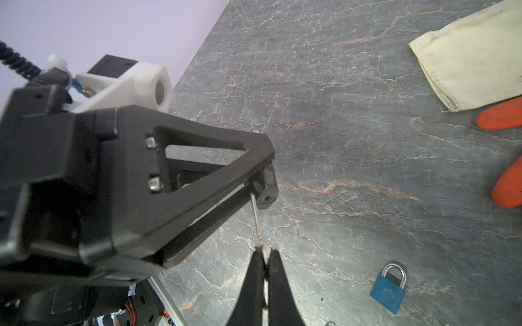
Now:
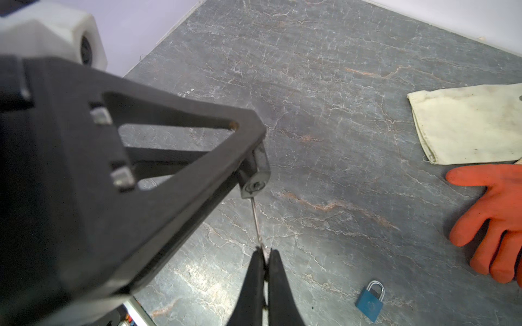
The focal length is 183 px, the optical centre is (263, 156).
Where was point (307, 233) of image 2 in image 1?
[308, 220]
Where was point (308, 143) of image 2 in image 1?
[301, 129]
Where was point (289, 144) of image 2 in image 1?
[283, 135]
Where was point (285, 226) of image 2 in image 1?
[286, 215]
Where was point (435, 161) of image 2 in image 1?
[456, 108]
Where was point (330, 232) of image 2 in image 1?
[333, 215]
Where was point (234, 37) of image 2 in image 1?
[229, 57]
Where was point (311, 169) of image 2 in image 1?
[307, 154]
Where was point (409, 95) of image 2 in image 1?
[411, 44]
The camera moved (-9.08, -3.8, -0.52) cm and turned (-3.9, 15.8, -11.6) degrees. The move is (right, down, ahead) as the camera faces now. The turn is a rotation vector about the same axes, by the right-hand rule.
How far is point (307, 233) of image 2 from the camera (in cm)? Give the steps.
Same point in image 1: (308, 220)
Lens distortion: small
With the camera's turn undone = (308, 220) rotated by (3.9, -15.8, 11.6) degrees = (245, 208)
Shift in x = 245 - 307 = -62 px
Pixels from centre = 245 - 263 = -18 px
Depth = (focal length * move right - pixels from centre * move ahead) / shift = (183 * (-9.08) - (-18) * (-0.52)) / (-62) = (-1661.64 - 9.36) / (-62) = -1671 / (-62) = 27.0 cm
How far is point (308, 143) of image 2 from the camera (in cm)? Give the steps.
Same point in image 1: (301, 129)
Lens distortion: small
With the camera's turn undone = (301, 129) rotated by (3.9, -15.8, 11.6) degrees = (256, 120)
Shift in x = 256 - 308 = -52 px
Pixels from centre = 256 - 263 = -7 px
Depth = (focal length * move right - pixels from centre * move ahead) / shift = (183 * (-9.08) - (-7) * (-0.52)) / (-52) = (-1661.64 - 3.64) / (-52) = -1665.28 / (-52) = 32.0 cm
